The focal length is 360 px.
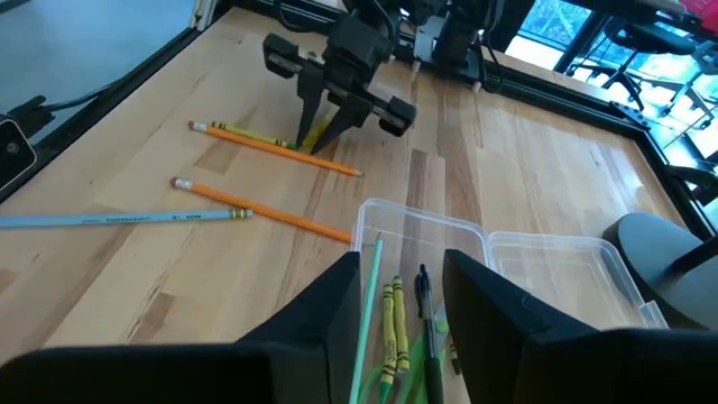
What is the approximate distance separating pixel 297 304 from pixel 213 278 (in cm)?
23.6

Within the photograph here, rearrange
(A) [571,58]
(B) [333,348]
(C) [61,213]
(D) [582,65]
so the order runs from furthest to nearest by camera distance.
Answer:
(D) [582,65] → (A) [571,58] → (C) [61,213] → (B) [333,348]

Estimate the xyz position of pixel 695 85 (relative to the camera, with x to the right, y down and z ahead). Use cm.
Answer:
(273.2, -97.7, 300.9)

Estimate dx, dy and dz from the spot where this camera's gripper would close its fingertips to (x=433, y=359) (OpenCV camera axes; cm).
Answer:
(3.9, 9.8, 16.1)

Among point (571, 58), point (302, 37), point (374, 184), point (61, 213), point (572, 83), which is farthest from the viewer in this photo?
point (571, 58)

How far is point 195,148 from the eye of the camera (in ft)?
1.180

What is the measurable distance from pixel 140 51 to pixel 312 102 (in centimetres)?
25.1

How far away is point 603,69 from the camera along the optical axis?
299.9cm

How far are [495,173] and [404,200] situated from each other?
0.491ft

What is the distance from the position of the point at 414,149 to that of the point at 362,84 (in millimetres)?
111

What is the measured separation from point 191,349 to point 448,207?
1.254ft

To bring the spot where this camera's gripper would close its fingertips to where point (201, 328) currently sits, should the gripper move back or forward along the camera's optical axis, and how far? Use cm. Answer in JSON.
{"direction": "forward", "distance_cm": 14.5}

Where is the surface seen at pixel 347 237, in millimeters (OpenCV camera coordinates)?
(-18, 31, 335)

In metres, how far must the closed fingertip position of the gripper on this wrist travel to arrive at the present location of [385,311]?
0.187

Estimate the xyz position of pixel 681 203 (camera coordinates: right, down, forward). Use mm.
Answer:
(461, 1, 529)

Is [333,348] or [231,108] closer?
[333,348]

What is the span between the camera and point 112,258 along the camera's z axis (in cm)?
26.8

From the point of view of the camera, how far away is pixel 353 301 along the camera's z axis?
8.4 centimetres

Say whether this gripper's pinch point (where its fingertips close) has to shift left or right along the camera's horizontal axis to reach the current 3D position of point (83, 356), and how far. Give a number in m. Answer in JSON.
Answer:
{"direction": "left", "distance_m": 0.038}

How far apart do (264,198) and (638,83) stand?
12.762 feet

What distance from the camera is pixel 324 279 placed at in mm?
83

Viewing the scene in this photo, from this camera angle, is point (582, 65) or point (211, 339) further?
point (582, 65)

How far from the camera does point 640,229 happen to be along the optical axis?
0.425m

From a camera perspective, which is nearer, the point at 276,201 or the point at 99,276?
the point at 99,276

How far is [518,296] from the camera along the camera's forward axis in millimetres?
73

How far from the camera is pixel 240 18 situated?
55.1 cm

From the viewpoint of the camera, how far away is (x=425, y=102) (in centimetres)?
53.3
